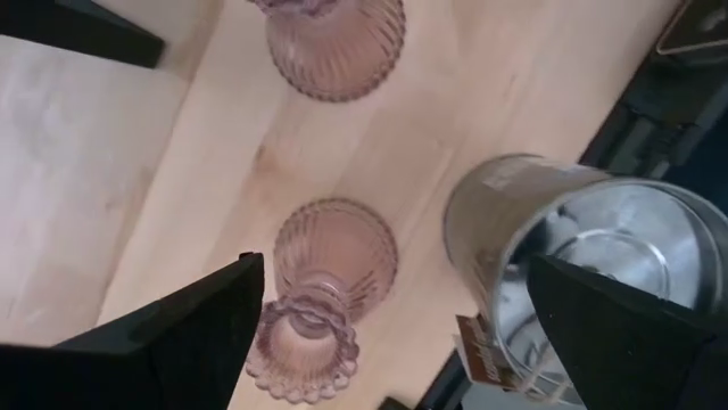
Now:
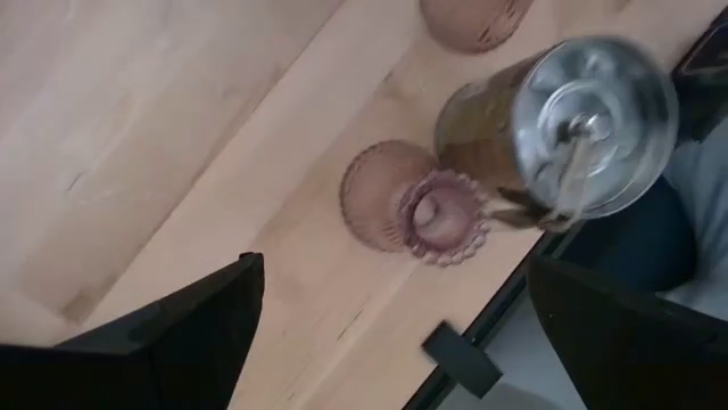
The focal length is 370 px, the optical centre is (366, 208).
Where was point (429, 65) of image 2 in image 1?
[304, 127]
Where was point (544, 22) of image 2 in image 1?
[443, 33]
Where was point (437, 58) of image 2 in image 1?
[312, 117]
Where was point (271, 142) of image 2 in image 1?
[161, 244]
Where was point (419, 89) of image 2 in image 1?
[298, 157]
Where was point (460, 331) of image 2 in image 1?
[411, 406]
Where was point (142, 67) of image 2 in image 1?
[31, 199]
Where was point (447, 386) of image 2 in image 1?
out of view
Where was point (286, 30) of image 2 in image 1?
[143, 131]
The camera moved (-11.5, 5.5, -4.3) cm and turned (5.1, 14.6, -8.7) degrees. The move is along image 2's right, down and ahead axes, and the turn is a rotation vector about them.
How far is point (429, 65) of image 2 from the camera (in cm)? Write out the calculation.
Same point in image 1: (304, 127)
Lens distortion: small
With the camera's turn undone = (304, 127) rotated by (-5.1, -14.6, 8.7) degrees = (215, 140)
Parallax in x = 215 − 429 = -214 px
Pixels from centre = 215 − 366 = -151 px
Depth = (focal length × move right − pixels from centre × move ahead) / parallax = (370 × (-11.5) − (-151) × (-4.3)) / (-214) = (-4255 − 649.3) / (-214) = -4904.3 / (-214) = 22.9 cm
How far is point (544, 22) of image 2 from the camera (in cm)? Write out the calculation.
Same point in image 1: (443, 33)
Lens distortion: small
With the camera's turn undone = (443, 33) rotated by (-5.1, -14.6, 8.7) degrees = (368, 82)
Parallax in x = 368 − 544 = -176 px
Pixels from centre = 368 − 366 = 2 px
Depth = (focal length × move right − pixels from centre × move ahead) / parallax = (370 × (-11.5) − 2 × (-4.3)) / (-176) = (-4255 − (-8.6)) / (-176) = -4246.4 / (-176) = 24.1 cm
